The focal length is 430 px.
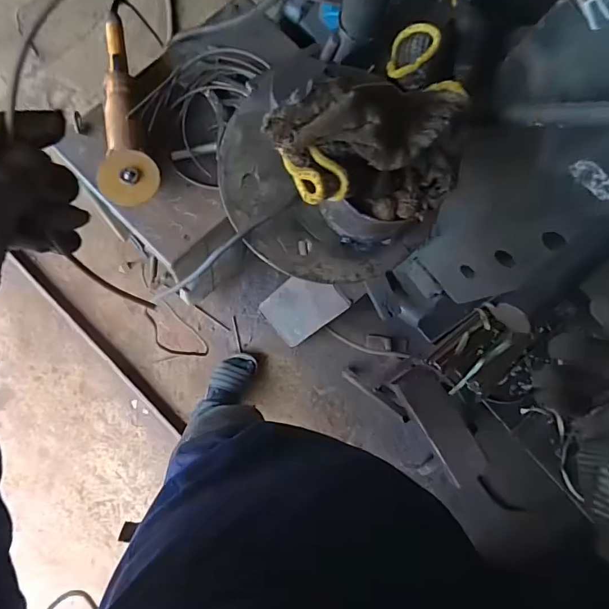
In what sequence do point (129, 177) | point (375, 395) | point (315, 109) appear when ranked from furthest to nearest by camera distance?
point (375, 395) → point (129, 177) → point (315, 109)

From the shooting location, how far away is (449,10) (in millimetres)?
513

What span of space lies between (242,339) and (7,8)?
4.088 ft

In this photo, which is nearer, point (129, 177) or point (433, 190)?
point (433, 190)

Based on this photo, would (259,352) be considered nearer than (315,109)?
No

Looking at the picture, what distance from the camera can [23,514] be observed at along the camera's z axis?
117.4 centimetres

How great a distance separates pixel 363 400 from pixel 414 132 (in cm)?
100.6

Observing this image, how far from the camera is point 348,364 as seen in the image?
50.15 inches

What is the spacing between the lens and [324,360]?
128.0cm

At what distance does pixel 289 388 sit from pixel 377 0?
3.225 feet

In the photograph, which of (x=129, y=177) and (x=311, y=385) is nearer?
(x=129, y=177)

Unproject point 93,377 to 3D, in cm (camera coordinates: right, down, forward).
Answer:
(-60.1, 20.9, 118.8)

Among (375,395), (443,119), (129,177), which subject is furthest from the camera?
(375,395)

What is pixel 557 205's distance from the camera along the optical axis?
1.637 ft

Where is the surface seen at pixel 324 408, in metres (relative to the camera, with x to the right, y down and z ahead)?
(0.054, 0.305, 1.269)

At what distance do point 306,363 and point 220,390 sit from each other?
263 millimetres

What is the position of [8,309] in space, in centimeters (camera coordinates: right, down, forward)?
(-82.2, 1.5, 114.7)

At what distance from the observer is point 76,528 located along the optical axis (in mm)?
1183

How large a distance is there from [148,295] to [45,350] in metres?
0.333

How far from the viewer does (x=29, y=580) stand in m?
1.179

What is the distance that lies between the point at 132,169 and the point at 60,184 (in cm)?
42.3

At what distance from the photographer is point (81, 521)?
46.53 inches

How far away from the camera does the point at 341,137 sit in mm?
359
